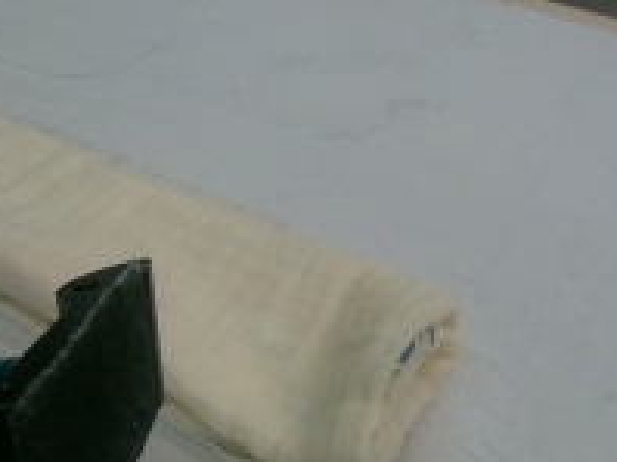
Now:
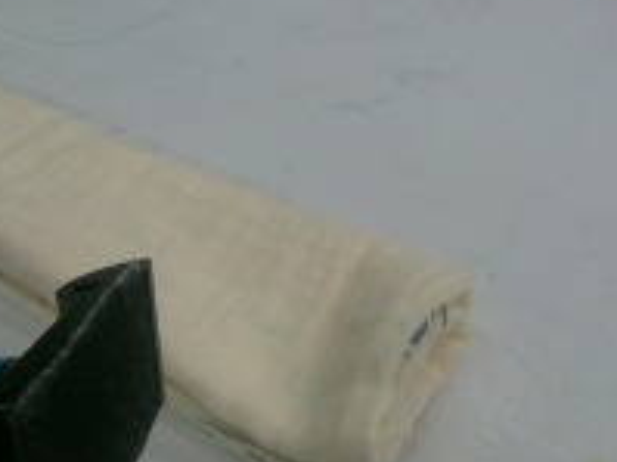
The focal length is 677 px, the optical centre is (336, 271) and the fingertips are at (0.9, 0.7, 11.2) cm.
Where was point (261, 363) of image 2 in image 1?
[258, 381]
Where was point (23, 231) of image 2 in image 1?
[32, 257]
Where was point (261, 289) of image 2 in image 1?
[258, 311]
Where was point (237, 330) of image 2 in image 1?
[235, 350]
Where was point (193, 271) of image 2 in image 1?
[193, 294]
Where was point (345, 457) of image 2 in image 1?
out of view
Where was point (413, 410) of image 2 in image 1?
[403, 426]
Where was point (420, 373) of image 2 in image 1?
[409, 390]
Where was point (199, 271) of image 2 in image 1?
[199, 294]
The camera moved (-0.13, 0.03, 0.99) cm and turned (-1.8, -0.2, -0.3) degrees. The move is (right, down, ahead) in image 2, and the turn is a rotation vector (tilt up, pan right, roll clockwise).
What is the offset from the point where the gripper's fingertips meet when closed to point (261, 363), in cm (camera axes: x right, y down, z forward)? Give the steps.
In image 1: (258, 381)
Lens distortion: small
With the camera's turn undone = (258, 381) rotated by (1.8, 0.2, 0.3) degrees = (260, 359)
Parallax in y = 359 - 363 = -4 px, too small to triangulate
Estimated depth ~ 17.2 cm
Right of the camera = (x - centre x) * depth / focal length = (261 - 336) * 17.2 / 677 = -1.9 cm
Down from the camera = (y - centre y) * depth / focal length = (363 - 271) * 17.2 / 677 = 2.3 cm
Offset = (right, down, depth) - fingertips = (-1.9, 2.3, 17.2) - (0.9, 0.7, 11.2) = (-2.8, 1.6, 6.0) cm
Between the fingers? no
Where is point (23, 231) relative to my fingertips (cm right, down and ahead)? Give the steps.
In image 1: (32, 257)
Lens distortion: small
With the camera's turn undone = (32, 257) rotated by (1.8, 0.2, 0.3) degrees = (35, 234)
Parallax in x = 35 - 23 = 12 px
Pixels from centre = 35 - 336 = -301 px
Depth = (focal length * move right - pixels from centre * move ahead) / parallax = (677 * (-0.13) - (-301) * 0.99) / 12 = (-88.01 - (-297.99)) / 12 = 209.98 / 12 = 17.5 cm
Right of the camera = (x - centre x) * depth / focal length = (23 - 336) * 17.5 / 677 = -8.1 cm
Down from the camera = (y - centre y) * depth / focal length = (231 - 271) * 17.5 / 677 = -1.0 cm
Offset = (right, down, depth) - fingertips = (-8.1, -1.0, 17.5) - (0.9, 0.7, 11.2) = (-9.0, -1.7, 6.3) cm
Between the fingers? no
